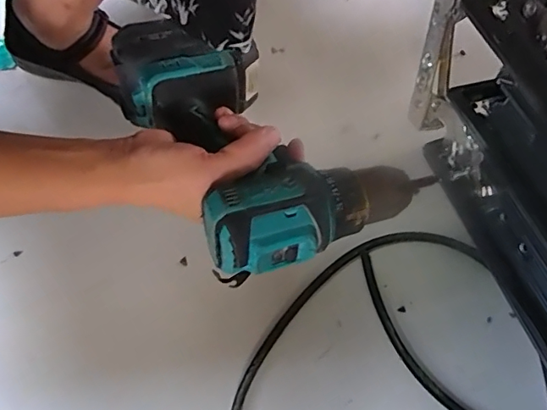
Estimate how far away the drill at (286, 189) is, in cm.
37.0
